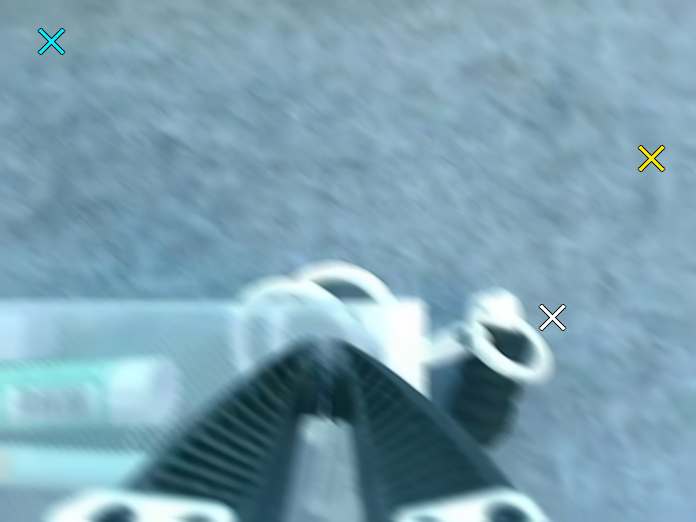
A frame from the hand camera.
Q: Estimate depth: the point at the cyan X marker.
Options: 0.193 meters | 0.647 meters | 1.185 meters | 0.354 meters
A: 0.193 meters
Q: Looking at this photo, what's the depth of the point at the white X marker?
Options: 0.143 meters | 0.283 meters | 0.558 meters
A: 0.143 meters
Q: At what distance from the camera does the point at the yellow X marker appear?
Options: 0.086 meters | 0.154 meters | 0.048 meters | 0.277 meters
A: 0.154 meters
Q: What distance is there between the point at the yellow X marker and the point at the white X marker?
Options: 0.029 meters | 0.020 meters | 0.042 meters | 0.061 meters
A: 0.061 meters
